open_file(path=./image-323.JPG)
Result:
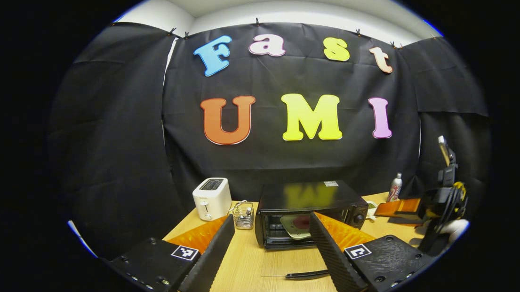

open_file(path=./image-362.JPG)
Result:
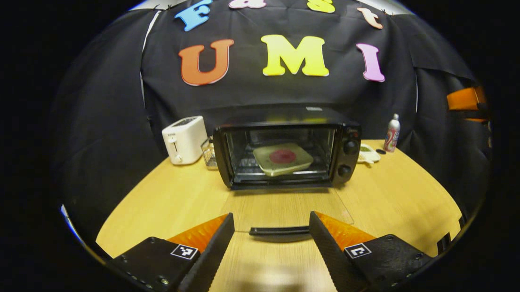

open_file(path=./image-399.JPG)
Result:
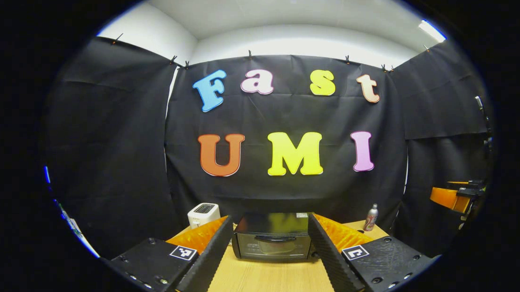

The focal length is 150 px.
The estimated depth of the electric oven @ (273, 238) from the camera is 38.4 cm.
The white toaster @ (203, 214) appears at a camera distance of 59.3 cm.
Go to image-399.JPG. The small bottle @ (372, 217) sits 48.3 cm from the camera.
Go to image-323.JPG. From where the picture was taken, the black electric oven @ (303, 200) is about 38.0 cm away.
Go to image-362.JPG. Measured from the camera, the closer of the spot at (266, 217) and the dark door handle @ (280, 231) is the dark door handle @ (280, 231).
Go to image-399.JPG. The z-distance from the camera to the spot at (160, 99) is 79.7 cm.
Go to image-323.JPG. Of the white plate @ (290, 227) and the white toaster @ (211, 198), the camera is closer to the white plate.
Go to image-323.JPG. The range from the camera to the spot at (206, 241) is 8.4 cm.
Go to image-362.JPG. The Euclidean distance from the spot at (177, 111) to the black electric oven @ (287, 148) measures 61.5 cm.
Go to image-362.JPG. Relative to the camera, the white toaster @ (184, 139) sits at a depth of 46.8 cm.
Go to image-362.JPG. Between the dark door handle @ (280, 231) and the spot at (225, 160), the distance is 20.6 cm.
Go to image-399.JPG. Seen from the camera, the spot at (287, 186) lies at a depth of 80.2 cm.
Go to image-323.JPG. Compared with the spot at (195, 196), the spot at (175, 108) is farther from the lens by 24.3 cm.
